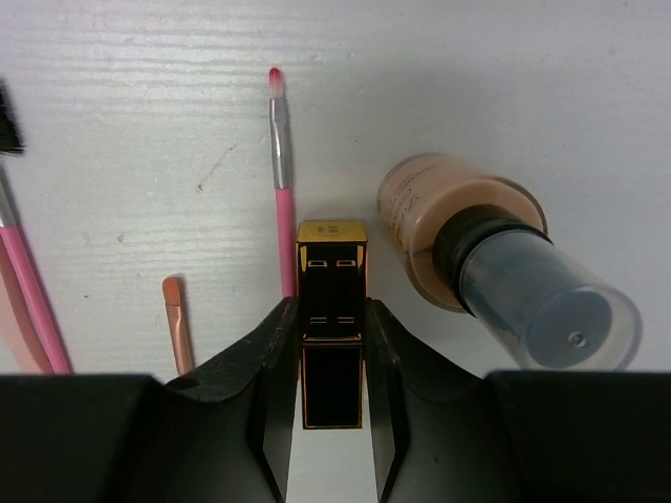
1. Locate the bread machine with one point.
not in view
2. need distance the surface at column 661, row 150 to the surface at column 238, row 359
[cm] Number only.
16.2
